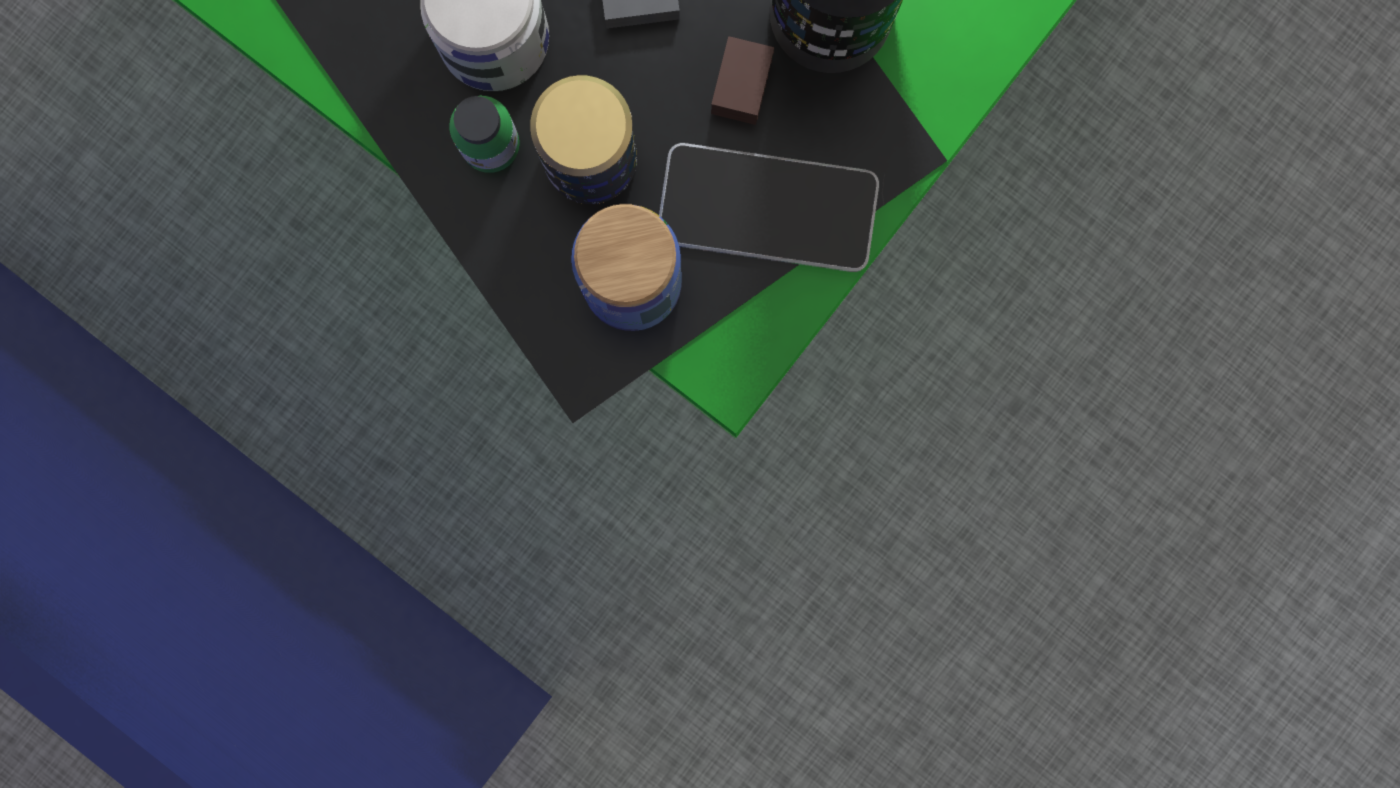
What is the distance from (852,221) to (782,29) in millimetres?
142

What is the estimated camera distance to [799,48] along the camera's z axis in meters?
1.34

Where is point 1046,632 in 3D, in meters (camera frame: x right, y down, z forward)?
(0.377, 0.259, 2.118)

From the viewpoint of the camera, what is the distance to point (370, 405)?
2.13m

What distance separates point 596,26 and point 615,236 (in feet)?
0.75

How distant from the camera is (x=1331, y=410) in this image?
213.4cm

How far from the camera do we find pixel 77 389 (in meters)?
1.74

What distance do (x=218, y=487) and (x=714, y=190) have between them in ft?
2.18

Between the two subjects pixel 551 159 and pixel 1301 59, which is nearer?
pixel 551 159

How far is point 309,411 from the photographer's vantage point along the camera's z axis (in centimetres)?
213.0

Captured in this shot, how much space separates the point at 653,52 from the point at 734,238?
14.6 cm

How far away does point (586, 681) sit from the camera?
2113 millimetres

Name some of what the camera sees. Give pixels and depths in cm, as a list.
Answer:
- jar (628,266): 122.4 cm
- bottle (484,133): 129.3 cm

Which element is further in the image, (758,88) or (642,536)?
(642,536)

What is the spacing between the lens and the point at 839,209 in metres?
1.37

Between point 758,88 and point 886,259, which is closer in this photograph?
point 758,88

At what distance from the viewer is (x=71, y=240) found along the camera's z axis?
7.021 ft

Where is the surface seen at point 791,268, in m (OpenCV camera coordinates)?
(0.065, -0.089, 1.375)
